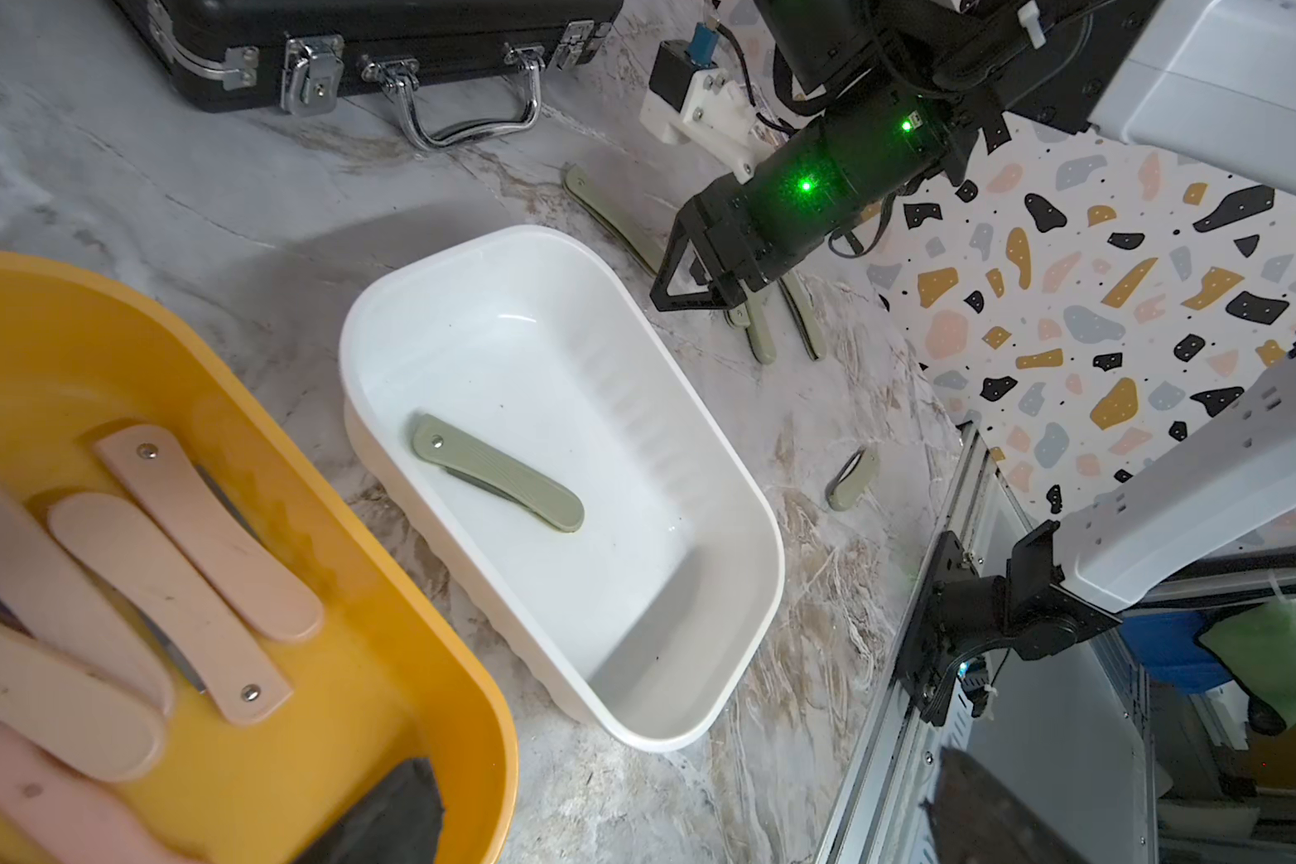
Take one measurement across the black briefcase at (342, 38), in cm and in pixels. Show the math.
Physical span ≈ 27.5 cm
Edge pixels: (144, 38), (603, 38)
Span in the image = 603 - 144 = 459 px
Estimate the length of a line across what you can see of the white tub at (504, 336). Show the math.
Physical span ≈ 24.2 cm
Edge pixels: (415, 264), (723, 703)
Span in the image = √((723 - 415)² + (703 - 264)²) = 536 px
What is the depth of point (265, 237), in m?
0.268
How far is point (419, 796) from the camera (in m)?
0.087
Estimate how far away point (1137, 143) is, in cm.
25.0
